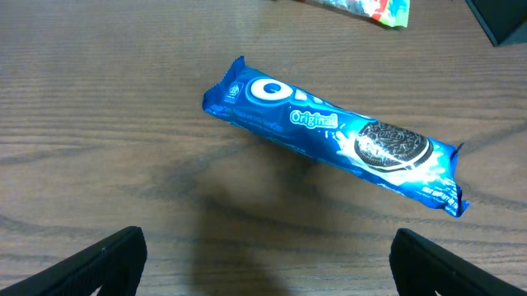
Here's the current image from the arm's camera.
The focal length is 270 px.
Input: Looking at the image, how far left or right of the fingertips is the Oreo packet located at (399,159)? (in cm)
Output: right by 8.4
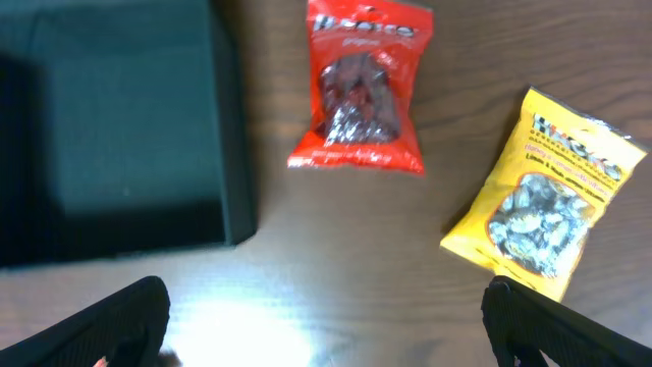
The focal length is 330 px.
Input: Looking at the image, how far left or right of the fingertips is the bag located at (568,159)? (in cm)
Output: right by 20.7
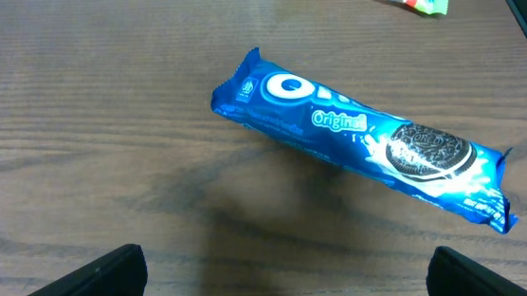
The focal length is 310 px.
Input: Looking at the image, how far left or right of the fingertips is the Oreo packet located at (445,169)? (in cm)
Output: right by 8.8
